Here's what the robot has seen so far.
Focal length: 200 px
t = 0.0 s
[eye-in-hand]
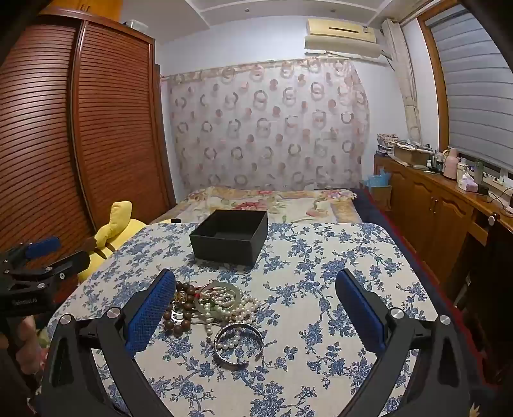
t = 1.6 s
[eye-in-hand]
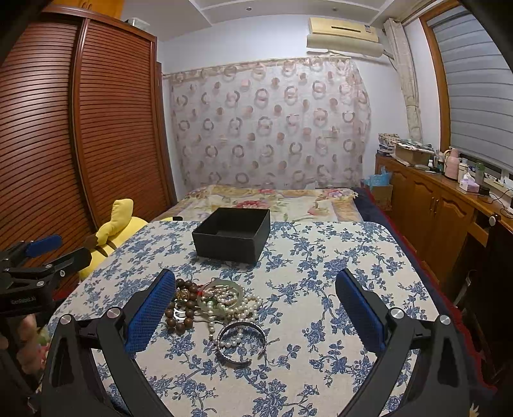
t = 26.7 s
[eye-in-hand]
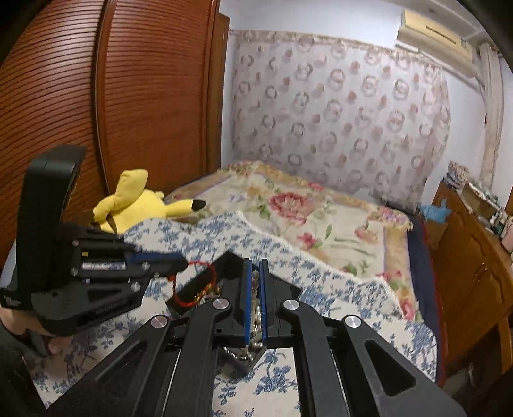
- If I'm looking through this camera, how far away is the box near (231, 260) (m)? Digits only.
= 0.293
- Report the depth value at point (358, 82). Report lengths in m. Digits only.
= 1.318
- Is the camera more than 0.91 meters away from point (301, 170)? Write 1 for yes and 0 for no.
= 1
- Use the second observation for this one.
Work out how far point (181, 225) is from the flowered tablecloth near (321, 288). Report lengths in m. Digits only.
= 0.405
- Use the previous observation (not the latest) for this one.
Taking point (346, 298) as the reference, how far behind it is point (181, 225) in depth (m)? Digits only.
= 0.439
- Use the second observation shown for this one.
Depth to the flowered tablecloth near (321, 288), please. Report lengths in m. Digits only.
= 0.284
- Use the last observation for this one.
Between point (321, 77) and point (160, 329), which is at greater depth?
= point (321, 77)
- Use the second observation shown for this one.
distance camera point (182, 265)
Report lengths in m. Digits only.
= 0.364
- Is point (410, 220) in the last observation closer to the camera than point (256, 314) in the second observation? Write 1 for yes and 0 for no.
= 0
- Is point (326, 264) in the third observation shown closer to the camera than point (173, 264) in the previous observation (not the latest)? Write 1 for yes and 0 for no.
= 0
